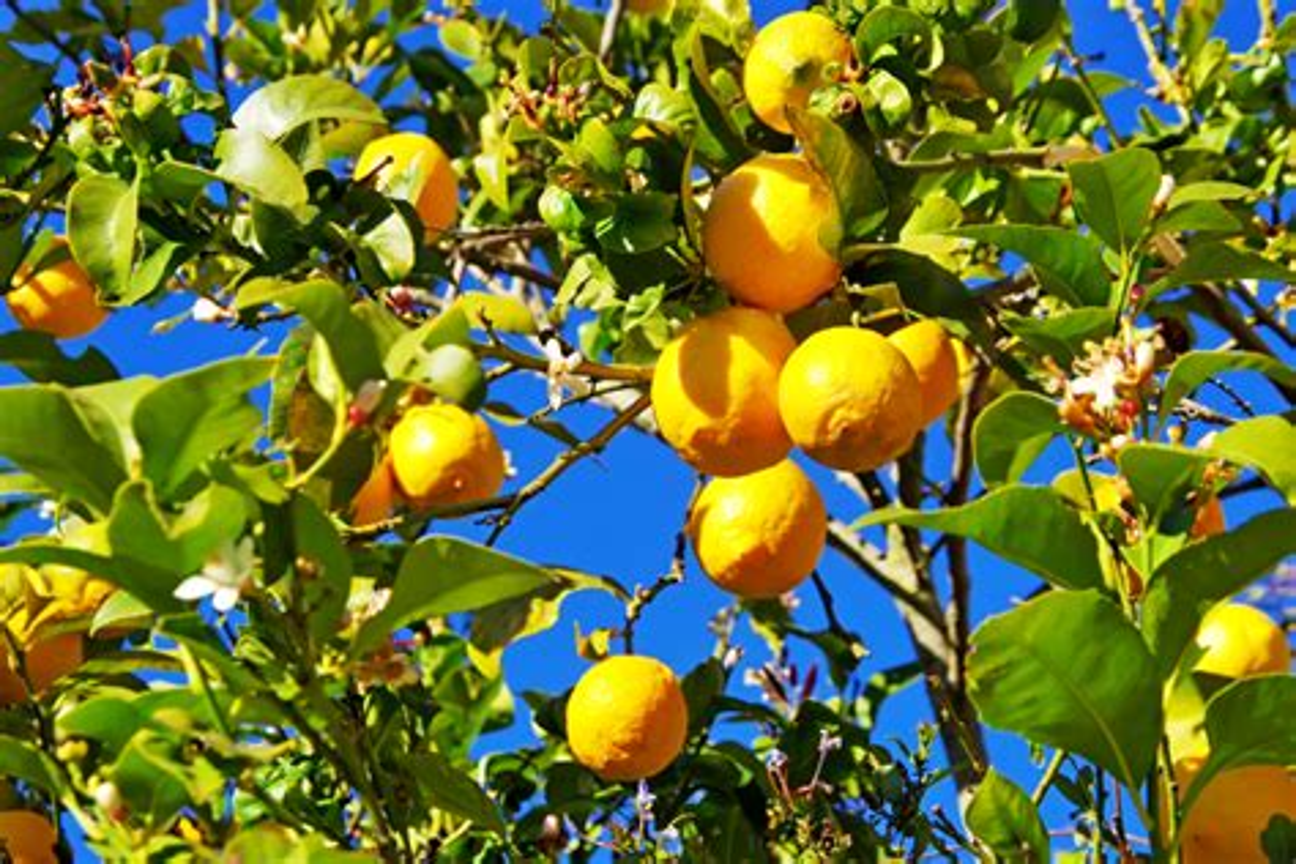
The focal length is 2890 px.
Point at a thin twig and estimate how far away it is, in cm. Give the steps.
Location: (567, 463)
Opposite edges: (488, 537), (649, 397)
Span in pixels = sqrt((649 - 488)^2 + (537 - 397)^2) = 213 px
True span ≈ 10.4 cm
Depth = focal length * true span / span in pixels = 2890 * 10.4 / 213 = 141.1 cm
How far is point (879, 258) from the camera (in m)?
1.33
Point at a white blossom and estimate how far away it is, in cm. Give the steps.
Location: (222, 575)
Opposite edges: (176, 597), (252, 548)
Span in pixels = sqrt((252 - 176)^2 + (597 - 548)^2) = 90 px
True span ≈ 3.3 cm
Depth = focal length * true span / span in pixels = 2890 * 3.3 / 90 = 106.0 cm
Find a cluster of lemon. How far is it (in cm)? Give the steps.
Location: (764, 397)
Opposite edges: (660, 769), (846, 36)
Span in pixels = sqrt((846 - 660)^2 + (769 - 36)^2) = 756 px
True span ≈ 34.3 cm
Depth = focal length * true span / span in pixels = 2890 * 34.3 / 756 = 131.1 cm
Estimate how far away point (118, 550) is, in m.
1.06
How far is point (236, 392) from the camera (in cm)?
108.4
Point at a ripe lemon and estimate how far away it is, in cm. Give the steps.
Location: (725, 392)
Opposite edges: (717, 474), (734, 307)
Span in pixels = sqrt((734 - 717)^2 + (474 - 307)^2) = 168 px
True span ≈ 7.5 cm
Depth = focal length * true span / span in pixels = 2890 * 7.5 / 168 = 129.0 cm
